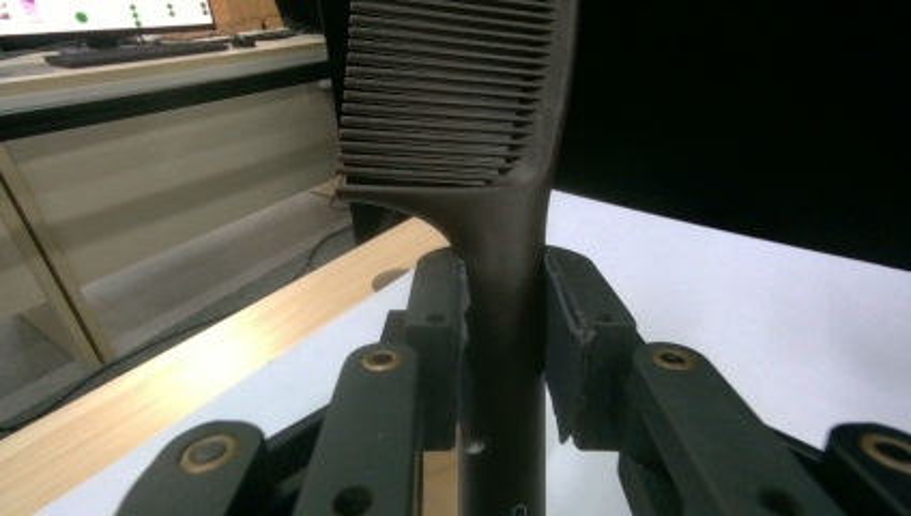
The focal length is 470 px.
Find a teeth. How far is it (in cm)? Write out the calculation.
Location: (447, 56)
Endpoints: (347, 84), (538, 95)
Apparent size = √((538 − 347)² + (95 − 84)²) = 191 px
Physical size ≈ 3.7 cm
Distance from the camera = focal length × physical size ÷ apparent size = 470 × 3.7 ÷ 191 = 9.1 cm
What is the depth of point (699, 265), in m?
0.436
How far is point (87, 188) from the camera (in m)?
1.135
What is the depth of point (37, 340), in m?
1.350
